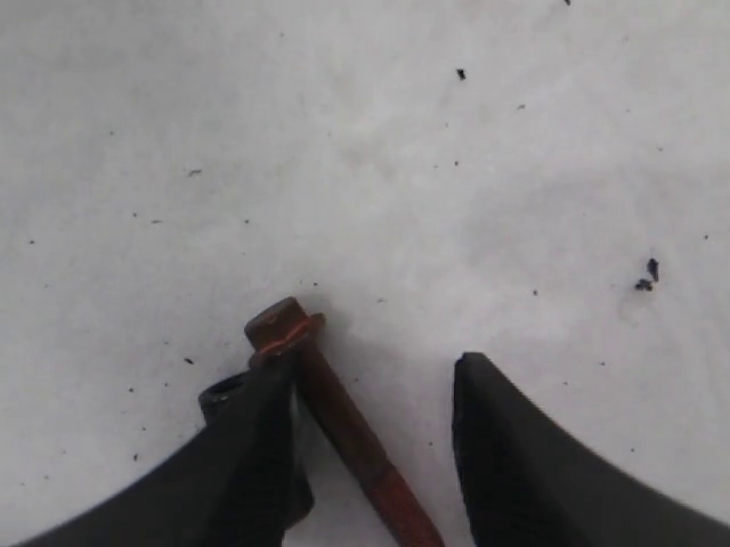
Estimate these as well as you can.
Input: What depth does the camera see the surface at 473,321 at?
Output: 0.141 m
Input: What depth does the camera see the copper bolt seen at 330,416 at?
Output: 0.131 m
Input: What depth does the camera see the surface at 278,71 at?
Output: 0.137 m
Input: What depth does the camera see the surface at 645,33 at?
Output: 0.137 m
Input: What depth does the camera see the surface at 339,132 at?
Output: 0.138 m
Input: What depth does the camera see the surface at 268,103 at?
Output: 0.137 m
